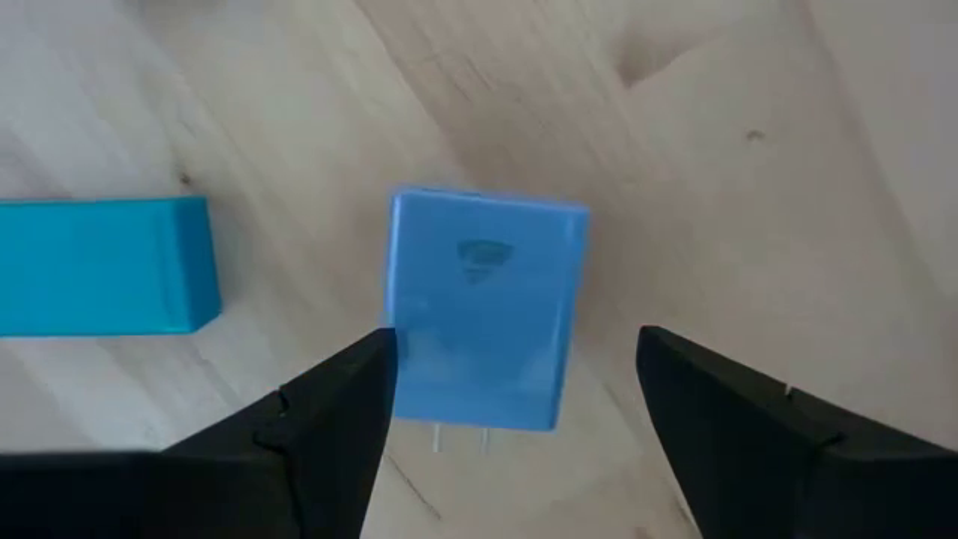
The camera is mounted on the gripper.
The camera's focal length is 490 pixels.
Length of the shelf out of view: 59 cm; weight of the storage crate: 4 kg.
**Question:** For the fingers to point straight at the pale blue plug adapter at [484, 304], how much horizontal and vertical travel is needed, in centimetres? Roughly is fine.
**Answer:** left 1, up 1

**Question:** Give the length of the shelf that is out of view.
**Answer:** The shelf is 59 cm long.

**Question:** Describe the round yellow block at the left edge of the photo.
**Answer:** The block at the left edge is not round and yellow; it is rectangular and teal.

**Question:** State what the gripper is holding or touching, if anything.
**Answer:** Nothing clearly held; its jaws are open around a blue object

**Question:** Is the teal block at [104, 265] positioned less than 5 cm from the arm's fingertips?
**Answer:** No

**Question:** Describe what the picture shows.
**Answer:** Two black gripper jaws are open near a blue box-like object with two thin metal prongs, with a teal block to the left, all on a light wooden surface.

